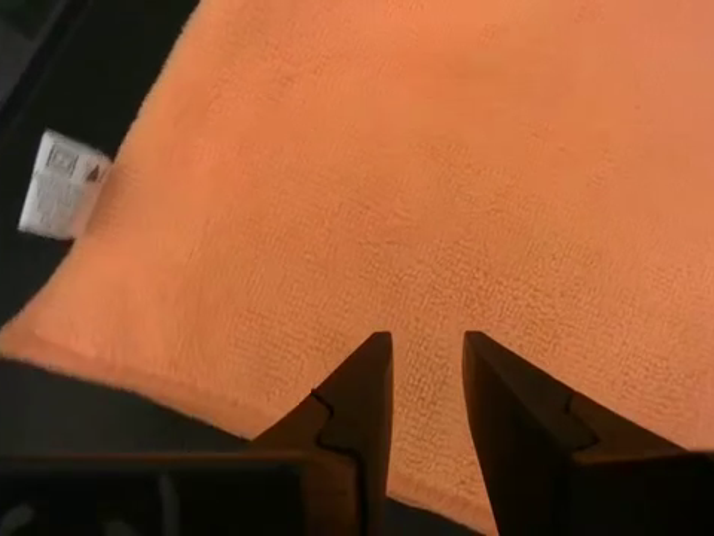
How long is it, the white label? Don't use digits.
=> three centimetres
